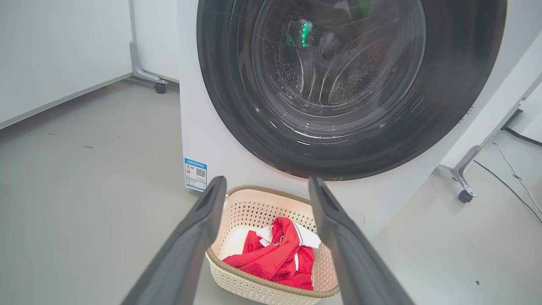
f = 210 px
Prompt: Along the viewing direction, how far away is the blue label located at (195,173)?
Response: 57.6 centimeters.

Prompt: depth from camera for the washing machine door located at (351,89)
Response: About 41.2 centimeters from the camera.

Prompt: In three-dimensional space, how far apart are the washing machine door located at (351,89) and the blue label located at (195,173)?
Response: I'd say 44.4 centimeters.

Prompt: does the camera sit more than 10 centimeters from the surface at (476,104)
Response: Yes

